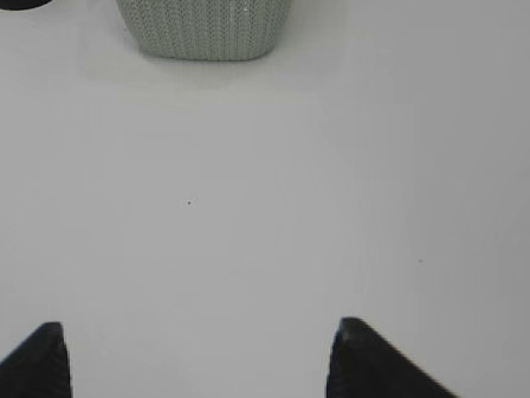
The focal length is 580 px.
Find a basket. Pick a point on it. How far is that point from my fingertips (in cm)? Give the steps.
Where the fingertips would meet: at (195, 336), depth ≈ 12.1 cm
Basket: at (205, 6), depth ≈ 42.7 cm
Forward = object depth − fingertip depth = 42.7 − 12.1 = 30.6 cm
Right of the fingertips ≈ 0.4 cm
Down from the fingertips ≈ -17.8 cm
Straight-line distance = √(forward² + right² + down²) = √(30.6² + 0.4² + (-17.8)²) = 35.4 cm
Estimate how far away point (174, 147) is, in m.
0.43
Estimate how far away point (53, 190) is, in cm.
41.5
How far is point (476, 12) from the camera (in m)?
0.51
